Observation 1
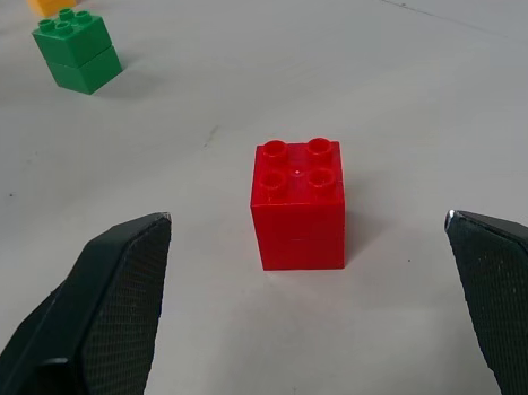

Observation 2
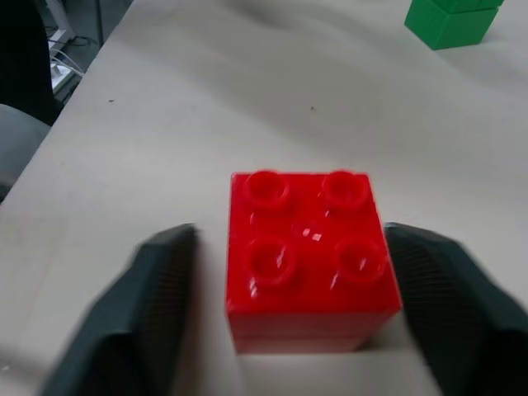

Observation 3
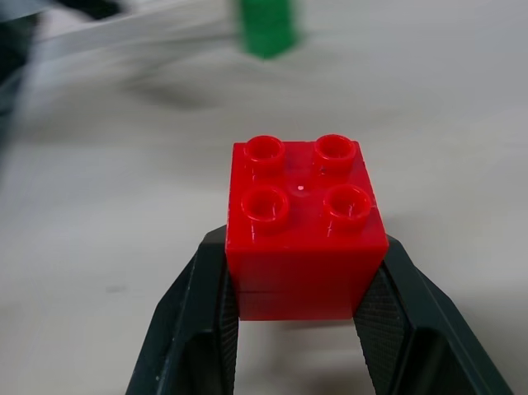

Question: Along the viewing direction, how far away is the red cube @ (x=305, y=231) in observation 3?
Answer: approx. 2.6 inches

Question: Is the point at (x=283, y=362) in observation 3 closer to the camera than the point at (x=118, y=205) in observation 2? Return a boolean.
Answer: true

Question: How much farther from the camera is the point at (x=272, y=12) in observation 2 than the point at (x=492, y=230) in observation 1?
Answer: 4.0 inches

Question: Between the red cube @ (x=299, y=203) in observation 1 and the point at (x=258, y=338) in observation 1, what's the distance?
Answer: approx. 1.8 inches

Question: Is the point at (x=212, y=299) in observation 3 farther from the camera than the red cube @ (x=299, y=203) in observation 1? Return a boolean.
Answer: false

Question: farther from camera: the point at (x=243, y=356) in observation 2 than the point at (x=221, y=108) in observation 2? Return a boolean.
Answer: false

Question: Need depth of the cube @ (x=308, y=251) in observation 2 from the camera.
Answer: approx. 2.6 inches

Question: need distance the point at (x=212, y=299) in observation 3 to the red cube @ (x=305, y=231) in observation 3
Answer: approx. 0.9 inches

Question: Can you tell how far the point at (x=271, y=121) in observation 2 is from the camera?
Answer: approx. 5.1 inches

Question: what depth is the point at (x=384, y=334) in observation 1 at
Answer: approx. 5.4 inches

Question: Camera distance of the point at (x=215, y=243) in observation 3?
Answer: approx. 3.0 inches

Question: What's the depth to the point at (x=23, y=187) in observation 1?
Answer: approx. 8.3 inches

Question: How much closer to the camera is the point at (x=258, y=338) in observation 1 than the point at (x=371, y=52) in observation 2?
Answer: 0.9 inches

